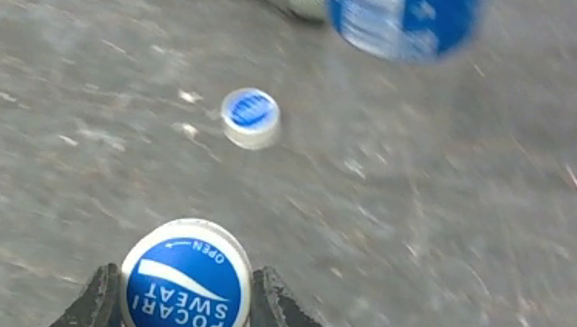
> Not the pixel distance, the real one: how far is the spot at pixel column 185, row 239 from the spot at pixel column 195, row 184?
9 inches
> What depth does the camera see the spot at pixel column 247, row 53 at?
16 inches
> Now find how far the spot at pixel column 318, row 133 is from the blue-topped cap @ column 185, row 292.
10 inches
